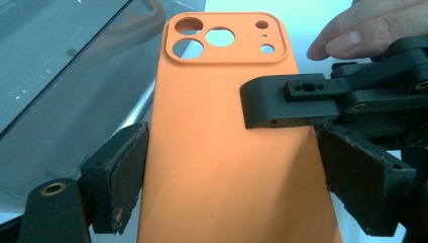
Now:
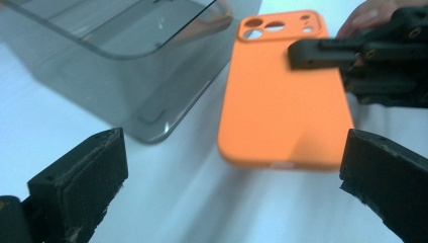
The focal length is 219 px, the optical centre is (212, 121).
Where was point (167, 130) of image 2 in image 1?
hidden
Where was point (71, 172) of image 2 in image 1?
on the gripper
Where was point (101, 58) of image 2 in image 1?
out of view
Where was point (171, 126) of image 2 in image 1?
hidden
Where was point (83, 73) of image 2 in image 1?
out of view
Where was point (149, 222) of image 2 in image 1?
out of view
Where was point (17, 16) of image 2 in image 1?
out of view
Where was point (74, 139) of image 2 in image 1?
out of view
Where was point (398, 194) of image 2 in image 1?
on the gripper
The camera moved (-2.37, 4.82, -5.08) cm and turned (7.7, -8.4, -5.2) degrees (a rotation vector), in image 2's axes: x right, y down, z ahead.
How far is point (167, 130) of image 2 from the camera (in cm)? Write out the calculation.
Same point in image 1: hidden, so can't triangulate
Depth by eye ≈ 19.6 cm
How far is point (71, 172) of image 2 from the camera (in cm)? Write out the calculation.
Same point in image 1: it moves with the camera, so can't triangulate
Depth by eye ≈ 5.7 cm
